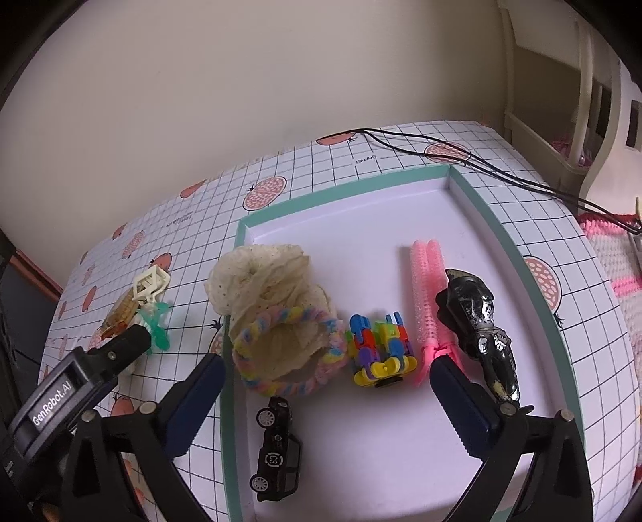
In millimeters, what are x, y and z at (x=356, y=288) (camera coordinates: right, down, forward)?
(25, 4, 197)

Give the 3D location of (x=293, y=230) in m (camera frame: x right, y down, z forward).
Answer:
(-0.032, -0.055, 0.251)

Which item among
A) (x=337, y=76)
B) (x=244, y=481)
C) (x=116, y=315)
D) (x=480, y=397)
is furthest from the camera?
(x=337, y=76)

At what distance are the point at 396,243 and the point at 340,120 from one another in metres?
0.300

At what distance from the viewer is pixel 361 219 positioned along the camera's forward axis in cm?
23.5

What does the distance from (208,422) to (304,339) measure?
117 mm

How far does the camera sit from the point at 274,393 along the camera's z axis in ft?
0.455

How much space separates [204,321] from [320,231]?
0.487ft

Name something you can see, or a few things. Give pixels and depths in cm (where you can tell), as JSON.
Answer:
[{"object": "teal-rimmed box", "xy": [502, 238], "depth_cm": 15.8}, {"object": "pastel braided ring", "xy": [289, 353]}, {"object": "cream lace cloth", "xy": [257, 273]}, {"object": "black cable", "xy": [481, 160]}, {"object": "black figurine", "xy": [481, 333], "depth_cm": 11.0}, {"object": "colourful block toy", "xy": [381, 349], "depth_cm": 13.4}]

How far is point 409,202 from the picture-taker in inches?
9.11

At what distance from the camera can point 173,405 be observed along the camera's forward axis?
0.064 meters

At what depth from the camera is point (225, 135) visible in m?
0.378

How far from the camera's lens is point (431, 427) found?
12.8 cm

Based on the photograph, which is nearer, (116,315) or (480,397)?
(480,397)

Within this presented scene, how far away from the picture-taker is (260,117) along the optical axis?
358mm

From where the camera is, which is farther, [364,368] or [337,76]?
[337,76]

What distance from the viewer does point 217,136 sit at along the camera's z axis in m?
0.377

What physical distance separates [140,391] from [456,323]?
311mm
